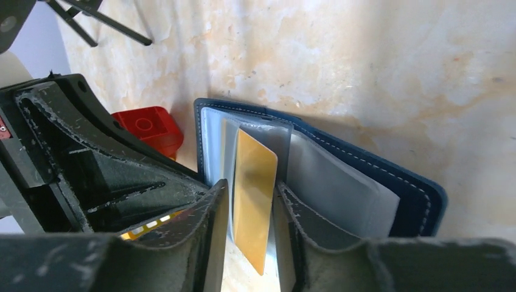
* **the yellow credit card located at (x=257, y=159) from gripper fingertips:** 0.016 m
